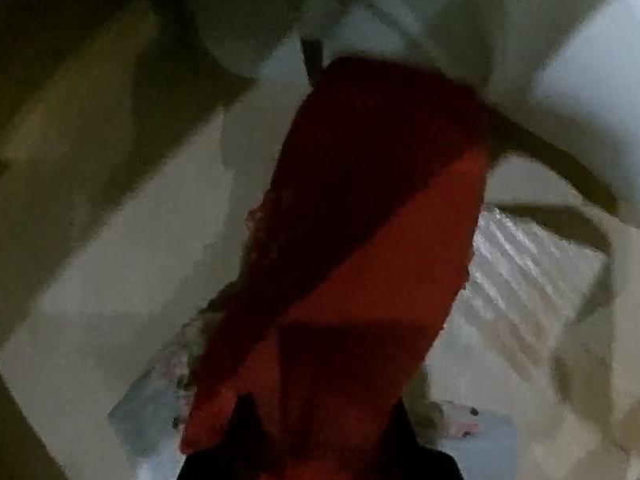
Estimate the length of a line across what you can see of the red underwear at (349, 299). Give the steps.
True span ≈ 5.0 cm
Edge pixels: (246, 262), (439, 332)
Span in the image = √((439 − 246)² + (332 − 262)²) = 205 px
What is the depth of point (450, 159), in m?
0.106
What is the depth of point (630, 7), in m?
0.083
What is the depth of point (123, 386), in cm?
16.5
